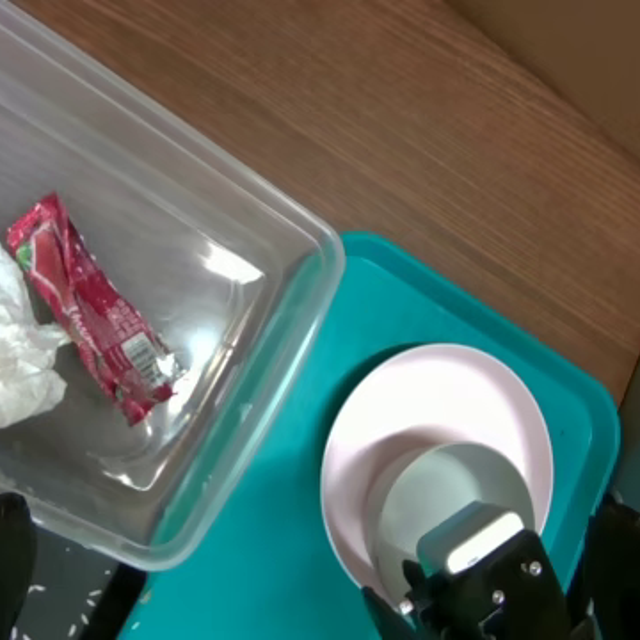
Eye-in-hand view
Input: Which way, left or right, should the red wrapper be dragged across the image to reach the round plate near (443, 397)?
Output: Right
Input: Robot gripper fingers open to 0.02 m: is the red wrapper narrow enough to fit between them? Return a boolean.
Output: False
